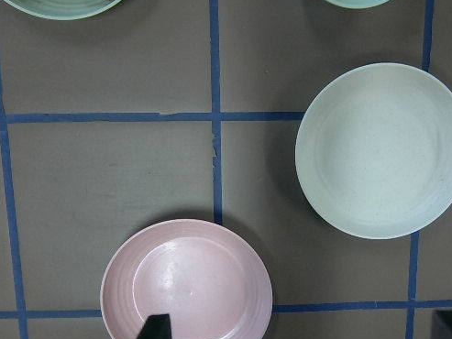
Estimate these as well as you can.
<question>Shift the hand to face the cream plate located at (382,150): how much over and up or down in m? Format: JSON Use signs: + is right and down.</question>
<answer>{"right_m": 0.127, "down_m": -0.043}</answer>
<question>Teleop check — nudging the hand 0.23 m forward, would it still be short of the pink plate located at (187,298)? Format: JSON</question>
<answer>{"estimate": true}</answer>
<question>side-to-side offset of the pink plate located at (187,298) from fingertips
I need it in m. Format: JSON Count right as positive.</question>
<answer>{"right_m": -0.111}</answer>
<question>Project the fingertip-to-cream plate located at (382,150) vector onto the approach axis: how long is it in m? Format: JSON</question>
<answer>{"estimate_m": 0.350}</answer>
